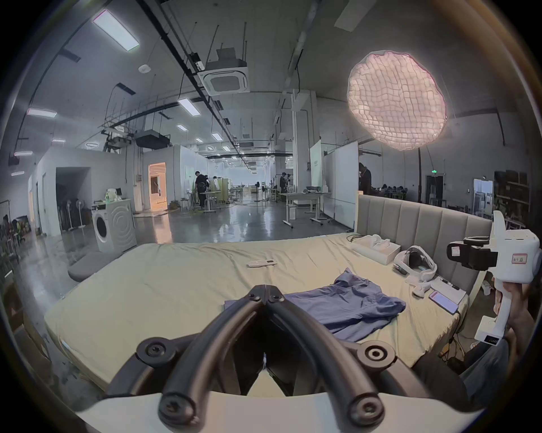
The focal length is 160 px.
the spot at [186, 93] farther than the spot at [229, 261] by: 251 centimetres
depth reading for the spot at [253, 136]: 730 centimetres
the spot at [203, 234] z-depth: 316 centimetres
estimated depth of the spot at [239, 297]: 58 centimetres
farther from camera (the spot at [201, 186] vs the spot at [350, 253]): the spot at [201, 186]
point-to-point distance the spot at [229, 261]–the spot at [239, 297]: 35 centimetres
